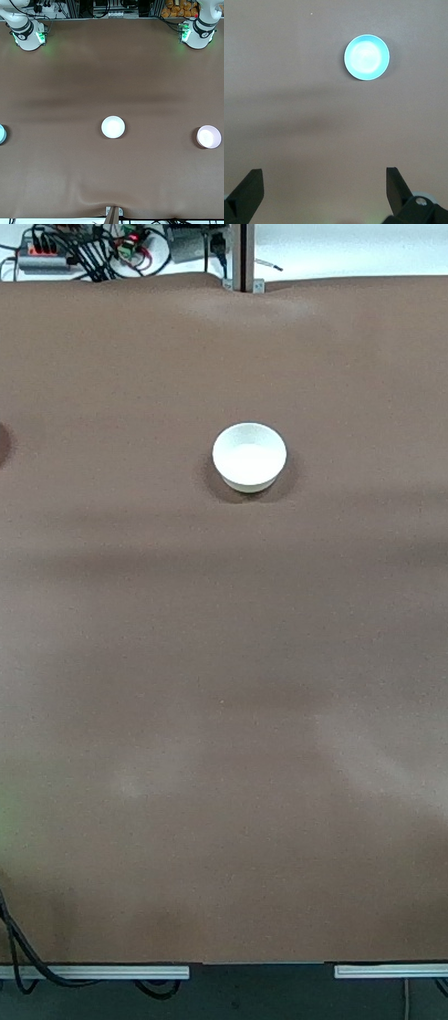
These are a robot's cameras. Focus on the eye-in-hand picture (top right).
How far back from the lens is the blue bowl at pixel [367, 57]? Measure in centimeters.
The camera is 59.2 centimeters from the blue bowl at pixel [367, 57].
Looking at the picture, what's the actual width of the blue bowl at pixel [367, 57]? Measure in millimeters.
About 124 millimeters.
